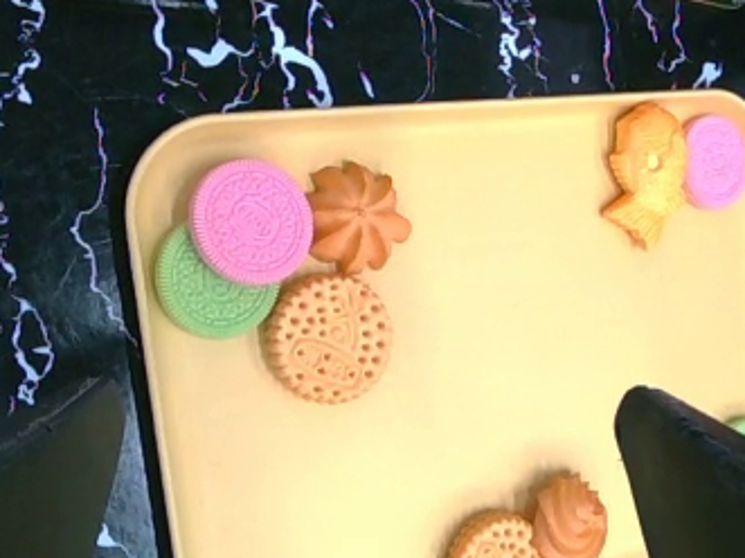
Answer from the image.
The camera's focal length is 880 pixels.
Looking across the image horizontally, which side of the orange cookie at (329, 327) are the gripper fingers on?
[A] left [B] right
[B]
Is the gripper's fingertip position short of the orange cookie after moving 3 inches forward?
[A] Yes [B] No
[A]
